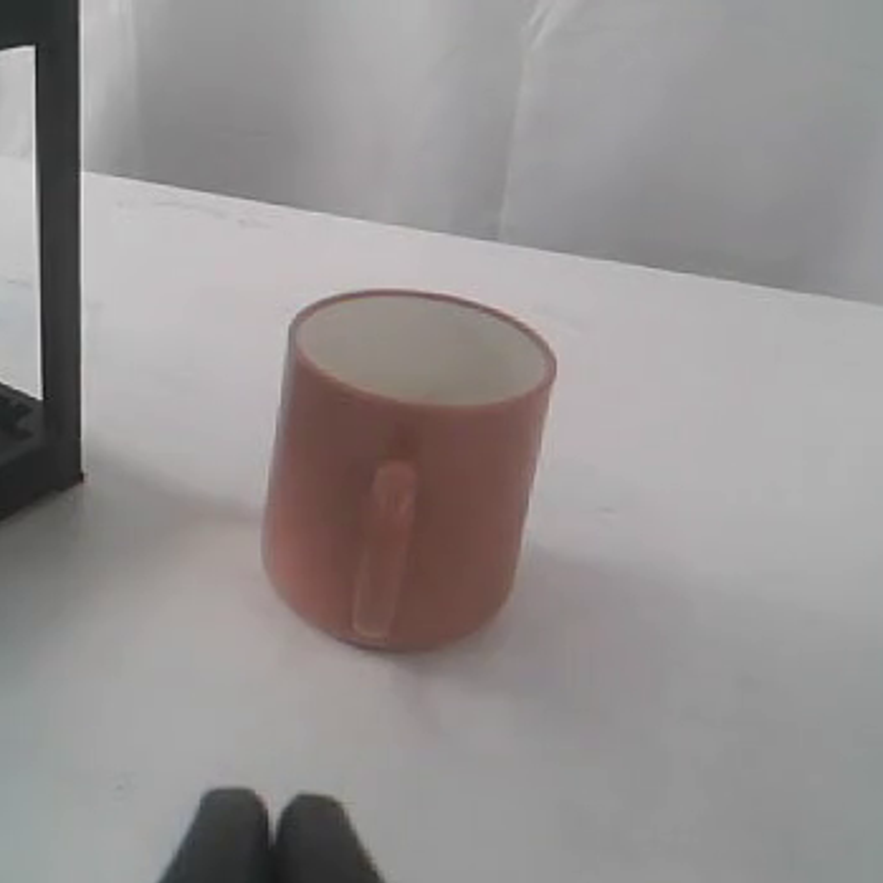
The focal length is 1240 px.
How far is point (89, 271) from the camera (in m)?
0.63
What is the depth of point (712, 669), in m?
0.41
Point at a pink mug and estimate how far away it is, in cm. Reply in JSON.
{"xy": [413, 398], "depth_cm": 34.5}
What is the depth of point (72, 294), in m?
0.41
